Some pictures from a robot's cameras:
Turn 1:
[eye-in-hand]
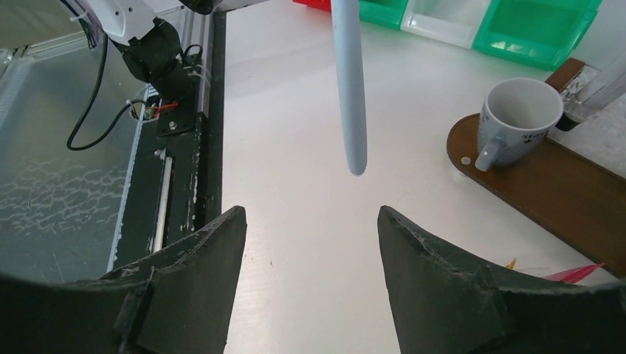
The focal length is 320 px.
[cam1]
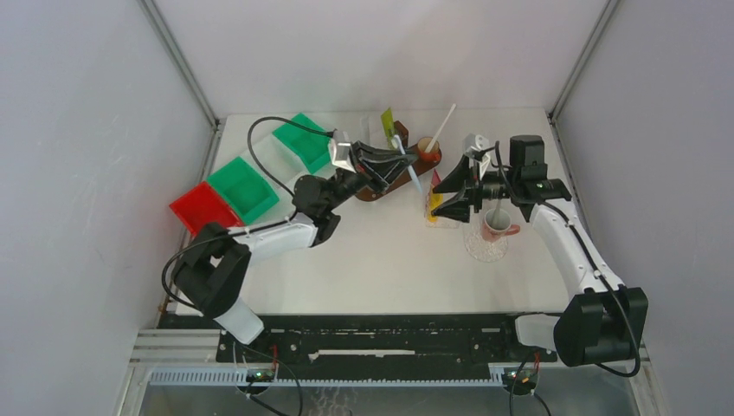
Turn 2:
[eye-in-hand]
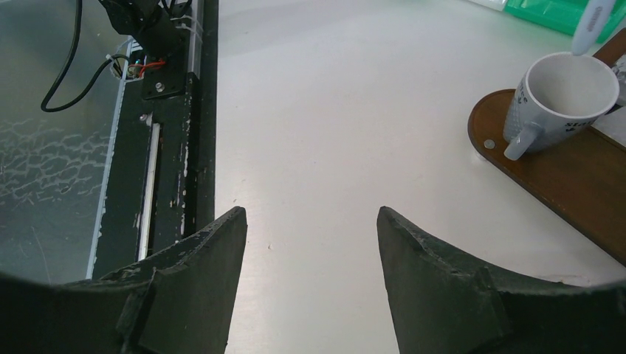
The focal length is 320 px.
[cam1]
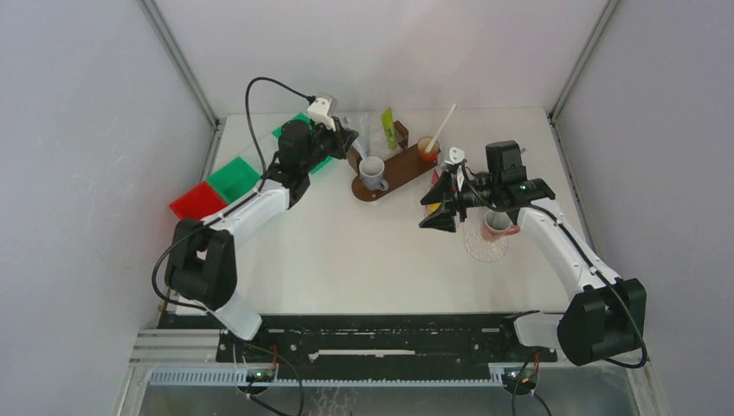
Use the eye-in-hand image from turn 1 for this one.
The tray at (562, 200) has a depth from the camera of 0.35 m.
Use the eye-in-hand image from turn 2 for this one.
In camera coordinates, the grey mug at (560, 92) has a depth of 0.29 m.
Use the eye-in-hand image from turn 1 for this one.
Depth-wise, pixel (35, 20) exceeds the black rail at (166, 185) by 0.28 m.
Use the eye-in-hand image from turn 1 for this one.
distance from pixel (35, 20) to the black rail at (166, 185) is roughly 0.67 m
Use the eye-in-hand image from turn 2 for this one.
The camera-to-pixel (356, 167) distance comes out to 0.39 m.
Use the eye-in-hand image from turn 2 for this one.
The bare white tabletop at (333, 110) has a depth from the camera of 0.43 m.
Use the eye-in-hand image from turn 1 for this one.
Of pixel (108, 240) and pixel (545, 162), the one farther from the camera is pixel (108, 240).
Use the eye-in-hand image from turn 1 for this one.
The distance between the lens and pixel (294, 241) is 0.41 m.
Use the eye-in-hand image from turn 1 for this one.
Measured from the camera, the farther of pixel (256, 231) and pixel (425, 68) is pixel (425, 68).
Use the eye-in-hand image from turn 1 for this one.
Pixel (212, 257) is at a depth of 0.10 m.
